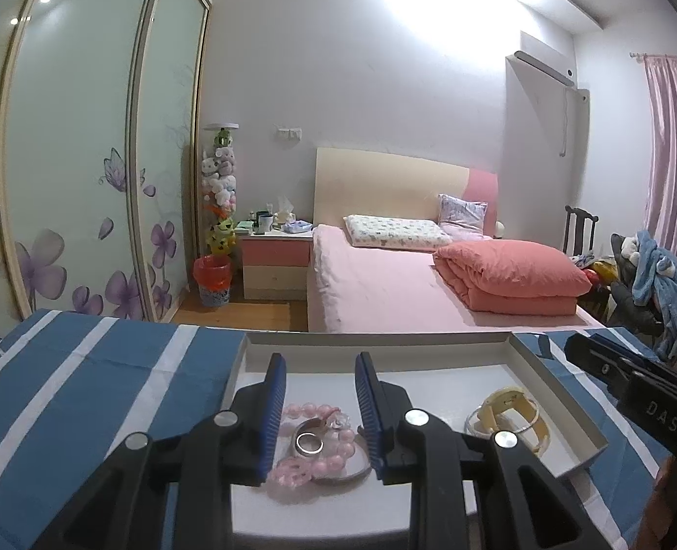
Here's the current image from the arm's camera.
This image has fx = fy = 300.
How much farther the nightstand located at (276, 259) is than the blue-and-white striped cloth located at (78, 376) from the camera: 1.66 m.
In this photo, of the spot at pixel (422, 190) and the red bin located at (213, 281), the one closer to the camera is the red bin located at (213, 281).
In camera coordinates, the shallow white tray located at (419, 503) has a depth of 0.05 m.
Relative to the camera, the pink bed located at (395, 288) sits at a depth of 1.29 m.
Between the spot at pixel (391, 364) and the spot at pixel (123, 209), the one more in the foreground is the spot at pixel (391, 364).
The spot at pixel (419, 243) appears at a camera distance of 1.78 m.
